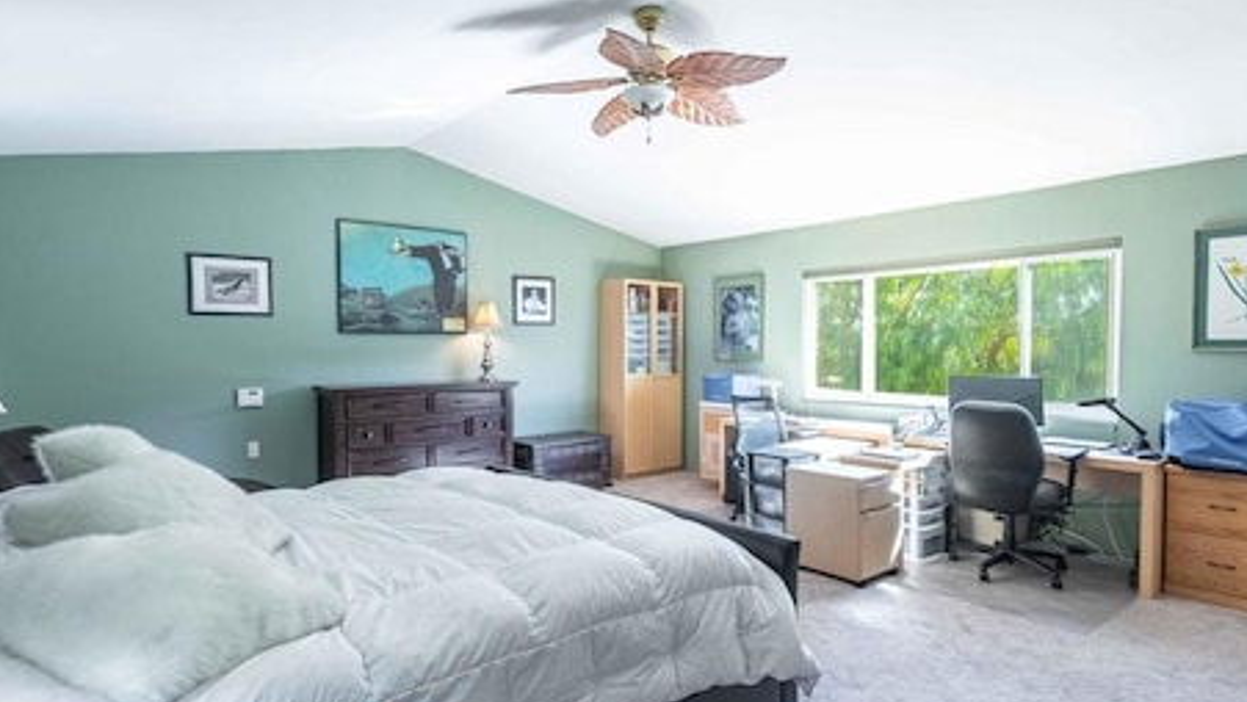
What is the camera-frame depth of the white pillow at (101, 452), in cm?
235.0
